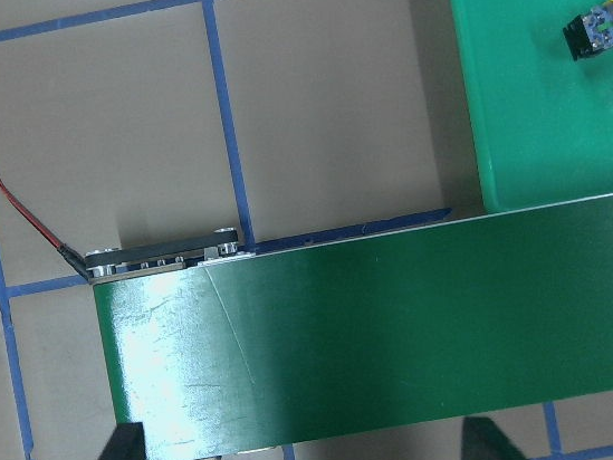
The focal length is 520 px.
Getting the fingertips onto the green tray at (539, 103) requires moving 241 mm to the right, 151 mm up and 331 mm forward.
